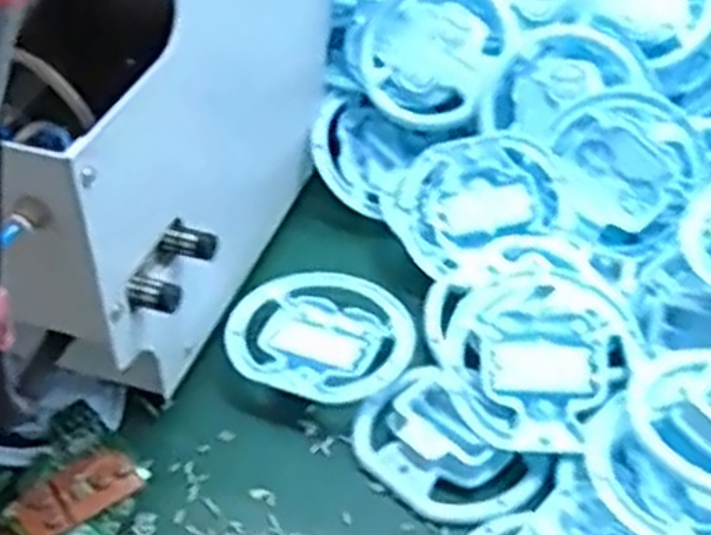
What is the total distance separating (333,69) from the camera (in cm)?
70.4

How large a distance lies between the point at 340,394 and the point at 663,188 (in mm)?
238

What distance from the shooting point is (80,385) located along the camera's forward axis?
1.862 ft

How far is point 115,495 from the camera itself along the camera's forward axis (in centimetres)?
51.1

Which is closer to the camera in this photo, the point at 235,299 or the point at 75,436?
the point at 75,436

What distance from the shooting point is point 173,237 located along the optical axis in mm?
509

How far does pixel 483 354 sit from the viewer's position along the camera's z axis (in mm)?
548

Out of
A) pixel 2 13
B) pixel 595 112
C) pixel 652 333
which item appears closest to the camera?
pixel 2 13

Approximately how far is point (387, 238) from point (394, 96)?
0.097 m

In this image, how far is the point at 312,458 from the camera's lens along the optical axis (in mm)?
545

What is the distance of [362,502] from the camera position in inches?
20.65

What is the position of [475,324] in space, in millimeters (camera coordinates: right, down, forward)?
(65, 30, 548)

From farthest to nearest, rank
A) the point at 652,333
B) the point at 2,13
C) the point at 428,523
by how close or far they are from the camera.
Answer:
the point at 652,333
the point at 428,523
the point at 2,13

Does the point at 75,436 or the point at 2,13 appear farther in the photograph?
the point at 75,436

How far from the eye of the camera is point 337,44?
0.724 metres

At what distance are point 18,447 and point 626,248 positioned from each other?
374mm

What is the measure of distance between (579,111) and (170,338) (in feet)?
0.946

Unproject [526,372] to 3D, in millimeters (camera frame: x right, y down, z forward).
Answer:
(92, 56, 547)

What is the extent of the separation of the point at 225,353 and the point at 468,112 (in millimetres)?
227

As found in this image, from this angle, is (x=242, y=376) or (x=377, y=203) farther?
(x=377, y=203)

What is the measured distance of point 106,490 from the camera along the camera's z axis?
0.511m

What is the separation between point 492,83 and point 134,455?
32.4 centimetres

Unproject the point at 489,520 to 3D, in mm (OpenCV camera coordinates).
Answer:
(67, 127, 512)
